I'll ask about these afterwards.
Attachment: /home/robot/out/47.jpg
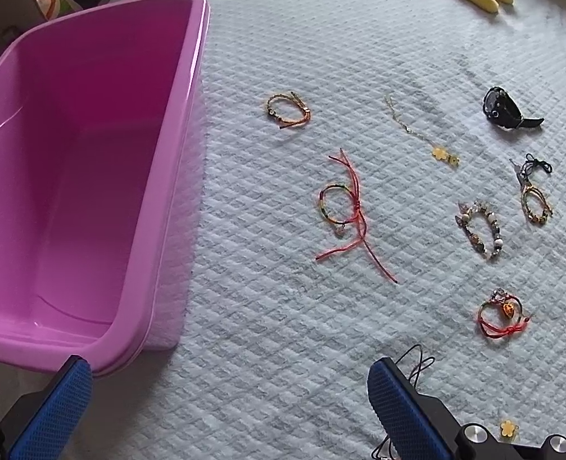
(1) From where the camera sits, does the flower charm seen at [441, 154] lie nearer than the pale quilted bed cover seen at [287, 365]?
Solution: No.
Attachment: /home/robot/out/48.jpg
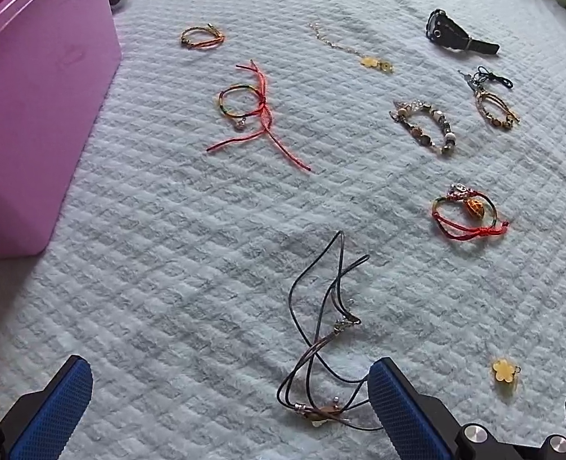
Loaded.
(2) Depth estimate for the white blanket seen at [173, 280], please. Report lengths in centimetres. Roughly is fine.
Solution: Around 23 cm.
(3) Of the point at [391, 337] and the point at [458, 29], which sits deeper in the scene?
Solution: The point at [458, 29].
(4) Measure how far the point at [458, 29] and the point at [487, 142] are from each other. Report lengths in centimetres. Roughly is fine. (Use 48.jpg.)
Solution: Around 24 cm.
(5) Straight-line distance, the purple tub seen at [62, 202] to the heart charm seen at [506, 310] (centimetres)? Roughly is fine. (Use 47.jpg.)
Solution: Around 56 cm.
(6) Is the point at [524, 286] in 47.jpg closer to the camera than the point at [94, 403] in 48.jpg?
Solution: No.
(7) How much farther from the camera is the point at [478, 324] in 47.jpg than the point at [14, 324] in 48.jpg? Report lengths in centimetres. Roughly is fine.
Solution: 12 cm.
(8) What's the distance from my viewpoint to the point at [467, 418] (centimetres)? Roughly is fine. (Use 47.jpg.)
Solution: Around 29 cm.
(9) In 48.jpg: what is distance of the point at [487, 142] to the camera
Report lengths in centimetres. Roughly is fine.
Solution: Around 32 cm.
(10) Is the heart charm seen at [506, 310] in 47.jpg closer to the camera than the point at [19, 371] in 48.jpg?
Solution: No.
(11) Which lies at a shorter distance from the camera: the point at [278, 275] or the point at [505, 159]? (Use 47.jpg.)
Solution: The point at [278, 275].
